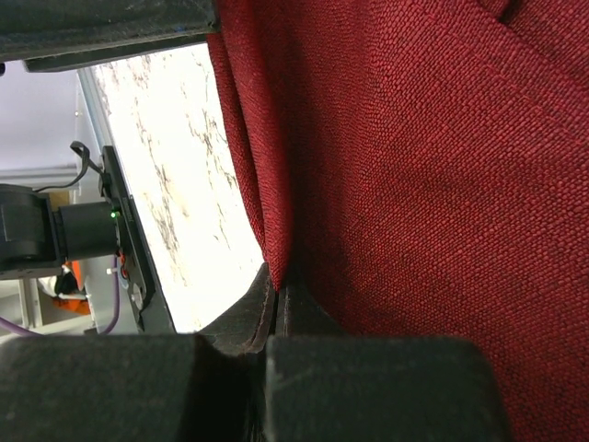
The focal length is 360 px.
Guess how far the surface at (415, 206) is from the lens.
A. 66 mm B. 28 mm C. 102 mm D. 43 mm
C
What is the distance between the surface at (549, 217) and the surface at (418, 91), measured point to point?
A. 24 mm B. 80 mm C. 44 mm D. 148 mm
C
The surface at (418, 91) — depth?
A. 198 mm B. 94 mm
B
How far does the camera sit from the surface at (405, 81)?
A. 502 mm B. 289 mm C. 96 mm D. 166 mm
C
